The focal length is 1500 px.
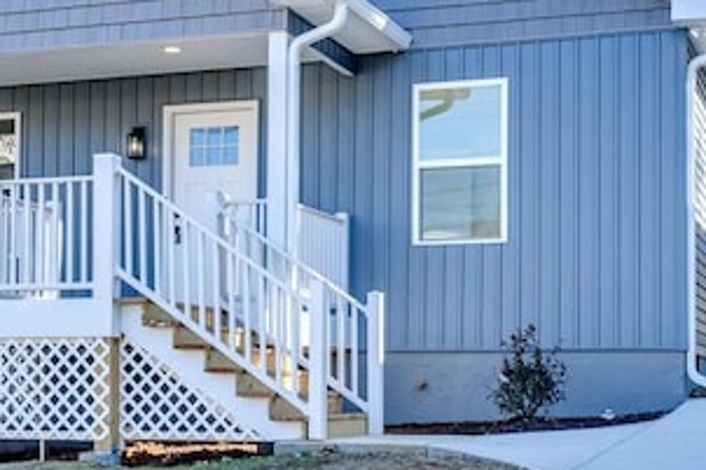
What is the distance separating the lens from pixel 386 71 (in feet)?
40.6

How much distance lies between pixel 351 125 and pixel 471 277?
160cm

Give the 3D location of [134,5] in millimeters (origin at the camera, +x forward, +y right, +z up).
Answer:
(10988, -1617, 1701)

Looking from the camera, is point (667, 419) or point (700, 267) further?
point (700, 267)

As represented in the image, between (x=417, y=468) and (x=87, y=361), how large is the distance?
3188 mm

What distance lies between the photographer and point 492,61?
476 inches

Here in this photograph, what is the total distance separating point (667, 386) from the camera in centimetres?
1155

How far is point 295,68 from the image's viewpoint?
1074 centimetres

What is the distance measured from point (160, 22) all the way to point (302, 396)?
9.63 ft

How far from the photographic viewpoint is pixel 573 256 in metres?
11.8

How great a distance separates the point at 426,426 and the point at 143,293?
2.49 meters

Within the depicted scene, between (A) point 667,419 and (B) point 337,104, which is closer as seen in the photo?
(A) point 667,419

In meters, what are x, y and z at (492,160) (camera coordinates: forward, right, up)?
(12.10, 1.10, 0.60)

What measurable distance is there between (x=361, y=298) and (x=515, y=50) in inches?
92.8

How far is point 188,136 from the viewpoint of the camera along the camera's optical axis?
13.0 metres

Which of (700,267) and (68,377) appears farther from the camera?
(700,267)

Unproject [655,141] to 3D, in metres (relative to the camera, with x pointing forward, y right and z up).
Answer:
(11.69, 2.29, 0.72)

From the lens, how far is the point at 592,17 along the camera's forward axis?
11.9 metres

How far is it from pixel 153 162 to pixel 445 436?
4128 millimetres

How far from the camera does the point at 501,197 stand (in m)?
12.0

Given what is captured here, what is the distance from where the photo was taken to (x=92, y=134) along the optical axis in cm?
1318
